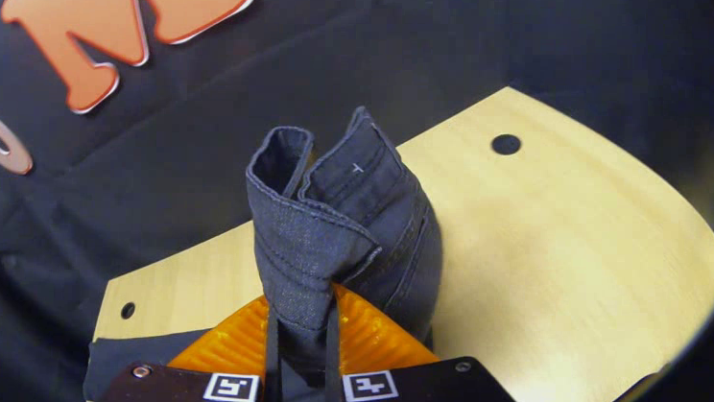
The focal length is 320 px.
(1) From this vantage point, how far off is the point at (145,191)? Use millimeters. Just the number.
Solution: 490
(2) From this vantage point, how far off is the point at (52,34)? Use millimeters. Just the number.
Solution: 204
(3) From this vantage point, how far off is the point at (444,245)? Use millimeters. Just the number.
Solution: 412
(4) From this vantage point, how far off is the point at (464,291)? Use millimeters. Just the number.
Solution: 348
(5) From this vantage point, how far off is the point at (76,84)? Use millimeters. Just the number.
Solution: 286
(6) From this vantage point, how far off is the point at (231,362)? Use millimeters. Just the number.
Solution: 82
